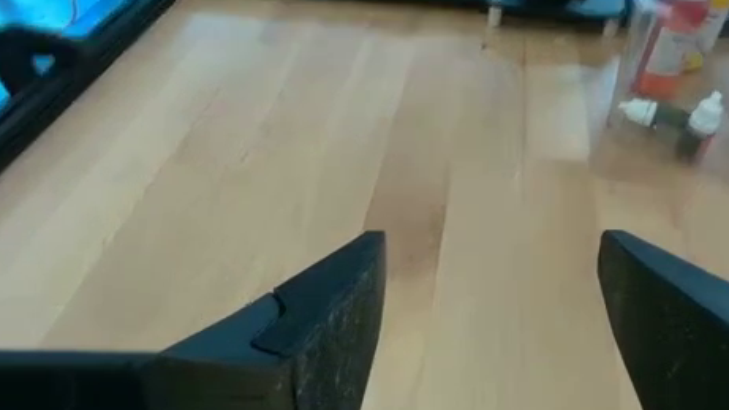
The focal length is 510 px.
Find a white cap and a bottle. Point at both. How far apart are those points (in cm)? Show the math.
White cap: pixel (707, 114), depth ≈ 32.7 cm
Bottle: pixel (669, 43), depth ≈ 33.4 cm
Difference across the image ≈ 5.2 cm
Depth difference = 33.4 − 32.7 = 0.7 cm
Total distance = √(difference across the image² + depth difference²) = √(5.2² + 0.7²) = 5.2 cm
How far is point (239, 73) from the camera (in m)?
0.413
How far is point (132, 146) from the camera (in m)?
0.349
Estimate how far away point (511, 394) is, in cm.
23.9
